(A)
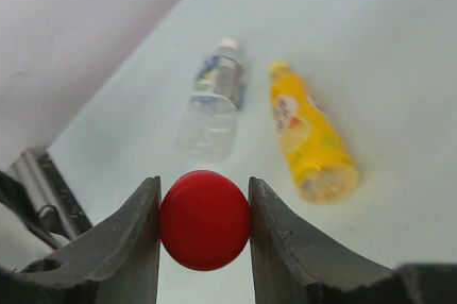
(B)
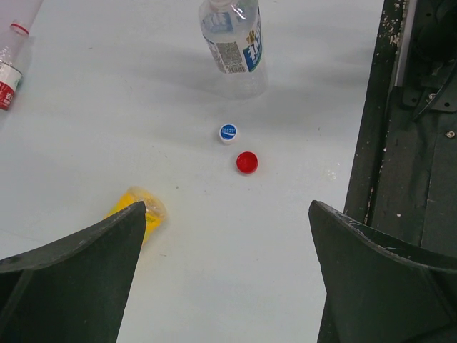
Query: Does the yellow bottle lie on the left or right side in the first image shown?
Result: Right.
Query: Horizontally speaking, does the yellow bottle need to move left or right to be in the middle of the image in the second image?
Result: Right.
